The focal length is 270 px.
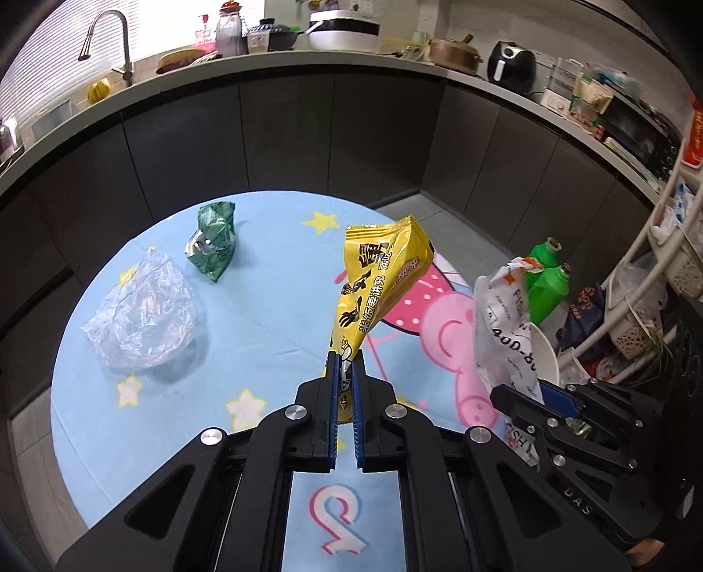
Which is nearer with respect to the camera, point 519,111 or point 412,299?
point 412,299

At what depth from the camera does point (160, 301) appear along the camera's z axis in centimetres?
23.1

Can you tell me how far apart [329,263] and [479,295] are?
0.205 m

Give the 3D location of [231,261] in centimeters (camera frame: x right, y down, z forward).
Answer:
(-14.1, -4.3, 31.5)

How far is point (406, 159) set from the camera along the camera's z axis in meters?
1.240

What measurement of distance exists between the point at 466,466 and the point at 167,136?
2.741 feet

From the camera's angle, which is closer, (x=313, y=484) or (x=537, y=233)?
(x=313, y=484)

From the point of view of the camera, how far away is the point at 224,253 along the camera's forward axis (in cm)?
30.5

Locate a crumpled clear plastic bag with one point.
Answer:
[143,315]

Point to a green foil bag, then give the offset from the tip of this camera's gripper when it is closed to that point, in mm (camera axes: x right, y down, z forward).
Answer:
(213, 247), offset (-155, -92, 159)

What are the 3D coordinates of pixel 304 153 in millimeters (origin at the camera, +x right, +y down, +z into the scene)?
(-144, -509, 864)

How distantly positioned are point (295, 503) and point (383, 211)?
4.550ft

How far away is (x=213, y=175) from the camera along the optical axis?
70.2 cm

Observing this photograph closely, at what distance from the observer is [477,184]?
118.7cm

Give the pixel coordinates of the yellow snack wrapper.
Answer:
(377,282)

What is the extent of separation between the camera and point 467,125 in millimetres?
1039

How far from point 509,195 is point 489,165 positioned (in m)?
0.178

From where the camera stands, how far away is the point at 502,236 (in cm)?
121.8

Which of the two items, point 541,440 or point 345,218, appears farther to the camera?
point 345,218

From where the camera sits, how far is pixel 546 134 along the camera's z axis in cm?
74.8
